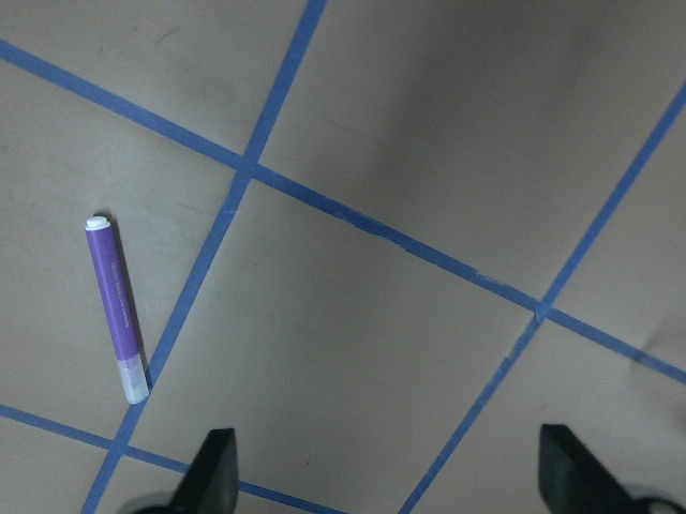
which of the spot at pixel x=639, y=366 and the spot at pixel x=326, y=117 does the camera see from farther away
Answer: spot at pixel x=639, y=366
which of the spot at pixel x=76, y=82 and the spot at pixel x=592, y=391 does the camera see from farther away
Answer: spot at pixel x=592, y=391
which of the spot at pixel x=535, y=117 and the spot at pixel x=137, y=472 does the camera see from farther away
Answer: spot at pixel x=137, y=472
